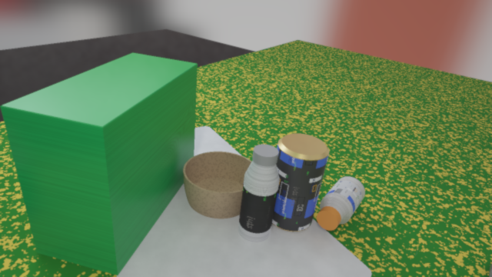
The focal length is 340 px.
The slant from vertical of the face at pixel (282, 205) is 0°.
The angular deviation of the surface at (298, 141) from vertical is 90°.
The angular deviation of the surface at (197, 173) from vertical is 10°.
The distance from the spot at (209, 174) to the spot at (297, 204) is 7 inches.
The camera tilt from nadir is 63°.
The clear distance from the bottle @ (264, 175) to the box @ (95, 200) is 4 inches.
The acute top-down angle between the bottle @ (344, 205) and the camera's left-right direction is 55°.
